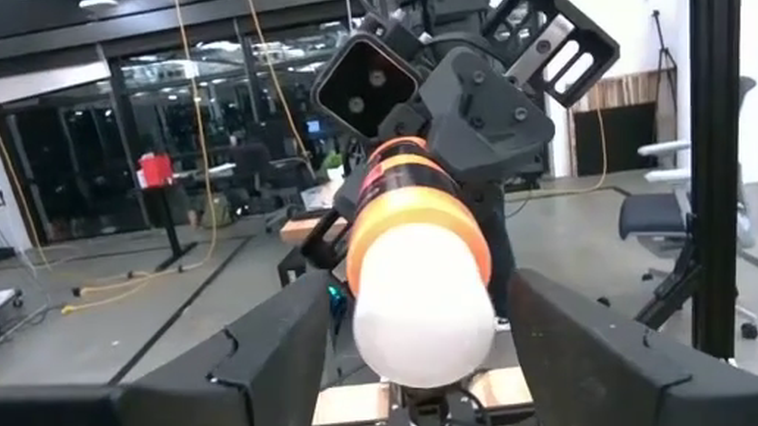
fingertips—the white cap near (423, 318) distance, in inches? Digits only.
0.7
